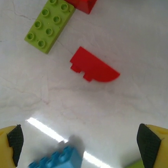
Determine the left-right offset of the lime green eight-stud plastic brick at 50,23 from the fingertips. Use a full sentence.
Laterally, the lime green eight-stud plastic brick at 50,23 lies away from the gripper tips by 3.3 centimetres left.
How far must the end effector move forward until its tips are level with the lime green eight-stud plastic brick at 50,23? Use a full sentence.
The axial distance from the jaws to the lime green eight-stud plastic brick at 50,23 is 11.6 centimetres.
